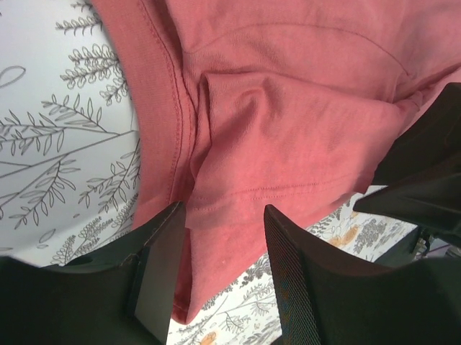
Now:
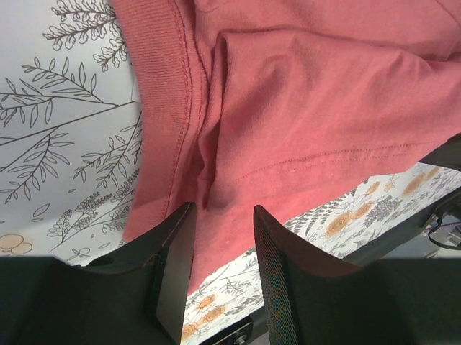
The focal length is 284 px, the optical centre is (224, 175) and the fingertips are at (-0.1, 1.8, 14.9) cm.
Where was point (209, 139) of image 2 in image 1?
[199, 162]
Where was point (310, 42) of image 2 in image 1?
[277, 83]
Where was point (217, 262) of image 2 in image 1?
[215, 283]
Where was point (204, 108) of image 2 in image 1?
[194, 134]
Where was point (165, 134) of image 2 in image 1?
[160, 158]
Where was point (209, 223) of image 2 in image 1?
[204, 242]
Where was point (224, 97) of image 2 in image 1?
[209, 125]
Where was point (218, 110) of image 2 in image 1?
[206, 135]
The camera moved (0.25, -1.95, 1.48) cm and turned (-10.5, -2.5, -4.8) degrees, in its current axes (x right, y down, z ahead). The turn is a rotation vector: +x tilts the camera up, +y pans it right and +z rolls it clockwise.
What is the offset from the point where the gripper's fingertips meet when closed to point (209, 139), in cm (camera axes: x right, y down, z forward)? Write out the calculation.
In image 1: (199, 162)
Lens distortion: small
Corrected for the turn = (199, 162) rotated by (10.5, 2.5, 4.8) degrees = (214, 107)
Disparity in y = 107 - 139 = -32 px
Pixels from centre = 107 - 175 = -68 px
Depth = (focal length * move down - pixels from centre * move ahead) / disparity = (284 * (-1.95) - (-68) * 1.48) / (-32) = (-553.8 - (-100.64)) / (-32) = -453.16 / (-32) = 14.2 cm
Right of the camera = (x - centre x) * depth / focal length = (209 - 224) * 14.2 / 284 = -0.8 cm
Down from the camera = (y - centre y) * depth / focal length = (139 - 175) * 14.2 / 284 = -1.8 cm
From the fingertips = (right, down, depth) - fingertips = (-0.8, -1.8, 14.2) - (-0.1, 1.8, 14.9) = (-0.7, -3.6, -0.7) cm
Is that point where the fingertips would close? no
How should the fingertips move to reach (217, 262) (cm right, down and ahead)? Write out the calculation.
In image 1: (215, 283)
Lens distortion: small
Corrected for the turn = (215, 283) rotated by (10.5, 2.5, 4.8) degrees = (221, 226)
Disparity in y = 226 - 262 = -36 px
Pixels from centre = 226 - 175 = 51 px
Depth = (focal length * move down - pixels from centre * move ahead) / disparity = (284 * (-1.95) - 51 * 1.48) / (-36) = (-553.8 - 75.48) / (-36) = -629.28 / (-36) = 17.5 cm
Right of the camera = (x - centre x) * depth / focal length = (217 - 224) * 17.5 / 284 = -0.4 cm
Down from the camera = (y - centre y) * depth / focal length = (262 - 175) * 17.5 / 284 = 5.4 cm
From the fingertips = (right, down, depth) - fingertips = (-0.4, 5.4, 17.5) - (-0.1, 1.8, 14.9) = (-0.3, 3.6, 2.6) cm
Is that point where the fingertips would close? no
